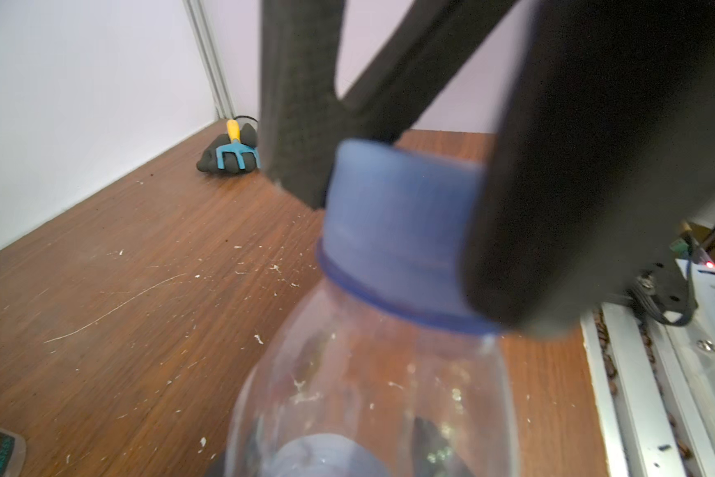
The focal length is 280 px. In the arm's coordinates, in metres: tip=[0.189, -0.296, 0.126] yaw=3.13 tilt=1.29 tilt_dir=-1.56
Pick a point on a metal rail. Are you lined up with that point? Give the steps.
Metal rail: pixel (639, 406)
Spot straight below the gripper: below the picture
Gap right in the picture ~ 0.205 m
Gap up in the picture ~ 0.042 m
Picture right, in the arm's axes = (cos(yaw), sin(yaw)) = (cos(3.13), sin(3.13)) = (-1.000, 0.012)
Picture up, in the arm's axes = (-sin(yaw), cos(yaw)) = (-0.012, -1.000)
Move = gap right * picture right + gap up * picture up = 0.205 * (-1.000, 0.012) + 0.042 * (-0.012, -1.000) = (-0.206, -0.040) m
New position = tip + move = (0.189, -0.296) + (-0.206, -0.040) = (-0.017, -0.336) m
Length of the move = sqrt((-0.206)**2 + (-0.040)**2) = 0.210 m
Lined up (within 0.02 m)? 0.210 >= 0.02, so no
